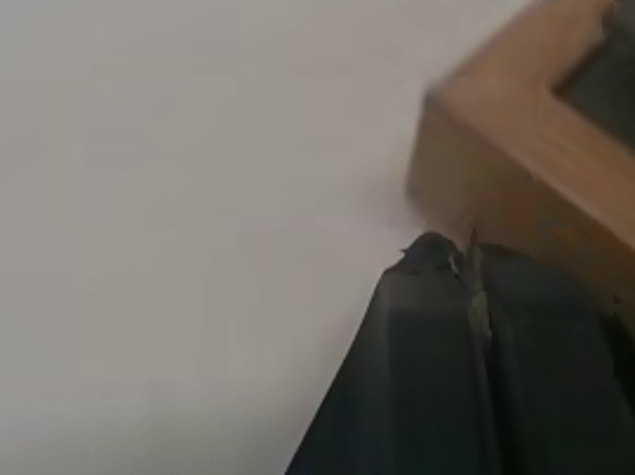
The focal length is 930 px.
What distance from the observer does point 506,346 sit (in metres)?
0.069

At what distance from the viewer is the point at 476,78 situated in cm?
9.8

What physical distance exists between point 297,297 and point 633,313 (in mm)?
38

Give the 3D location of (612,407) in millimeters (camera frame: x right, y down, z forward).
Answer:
(21, 12, 65)

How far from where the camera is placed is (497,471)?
62 mm

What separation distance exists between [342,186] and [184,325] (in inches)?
1.04

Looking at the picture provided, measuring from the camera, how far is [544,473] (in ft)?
0.196

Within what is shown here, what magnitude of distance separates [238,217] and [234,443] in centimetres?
2.8

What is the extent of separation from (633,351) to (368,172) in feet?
0.172

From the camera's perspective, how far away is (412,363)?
0.068m

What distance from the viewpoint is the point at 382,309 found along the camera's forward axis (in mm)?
77

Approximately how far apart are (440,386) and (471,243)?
0.138 ft

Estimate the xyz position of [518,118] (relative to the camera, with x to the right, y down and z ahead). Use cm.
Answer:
(2.1, -1.2, 9.5)

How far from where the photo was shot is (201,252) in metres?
0.112

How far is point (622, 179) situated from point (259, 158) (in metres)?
0.048

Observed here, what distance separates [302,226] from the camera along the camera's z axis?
114 millimetres

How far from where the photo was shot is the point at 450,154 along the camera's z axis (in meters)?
0.101

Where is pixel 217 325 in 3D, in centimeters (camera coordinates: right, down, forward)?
(-1.1, 1.0, 10.7)
